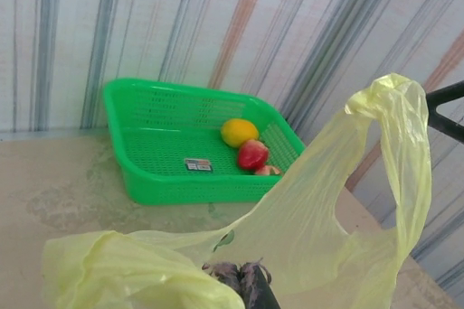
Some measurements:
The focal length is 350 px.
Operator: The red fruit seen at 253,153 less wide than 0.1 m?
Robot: Yes
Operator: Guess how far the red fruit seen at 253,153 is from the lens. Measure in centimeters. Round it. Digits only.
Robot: 72
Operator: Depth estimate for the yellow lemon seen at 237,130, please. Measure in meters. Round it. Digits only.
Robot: 0.75
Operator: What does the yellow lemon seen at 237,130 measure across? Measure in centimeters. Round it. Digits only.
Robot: 7
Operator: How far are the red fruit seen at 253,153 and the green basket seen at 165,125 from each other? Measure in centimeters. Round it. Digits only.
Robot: 19
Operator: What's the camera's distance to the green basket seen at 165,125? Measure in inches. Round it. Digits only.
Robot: 29
